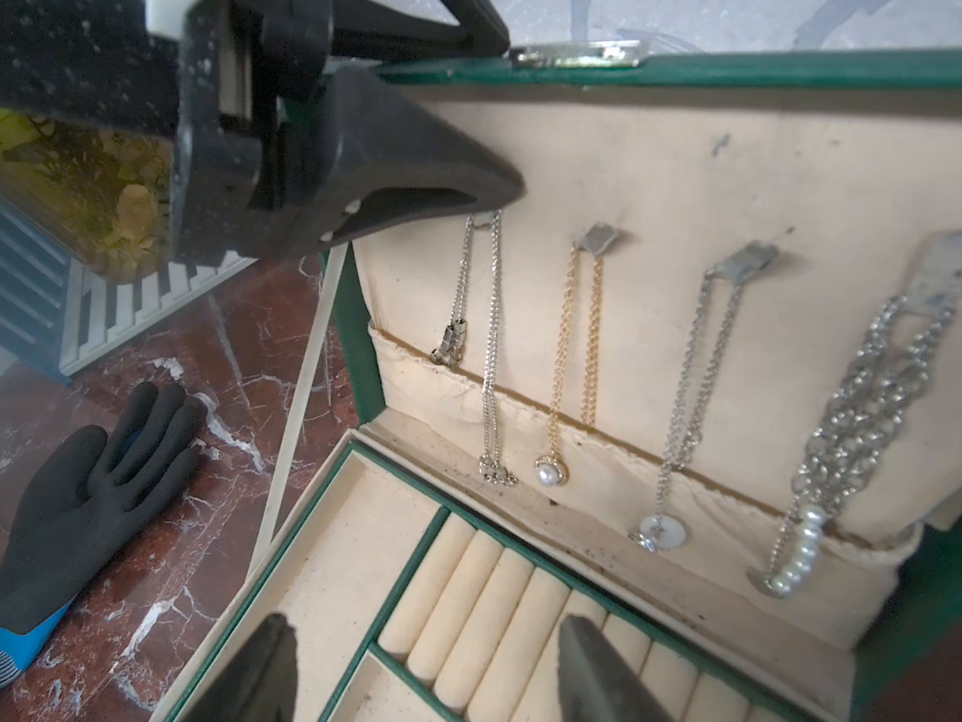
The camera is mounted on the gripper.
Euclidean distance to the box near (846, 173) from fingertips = 13cm
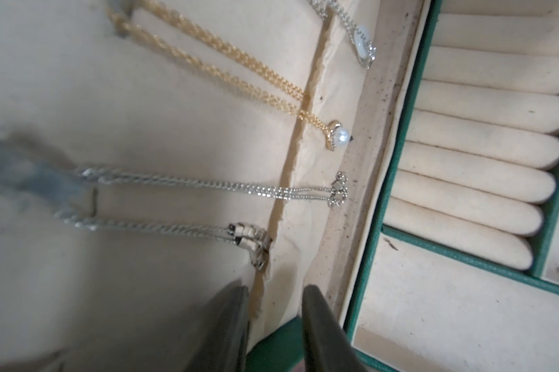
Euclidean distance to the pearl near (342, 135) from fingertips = 9cm
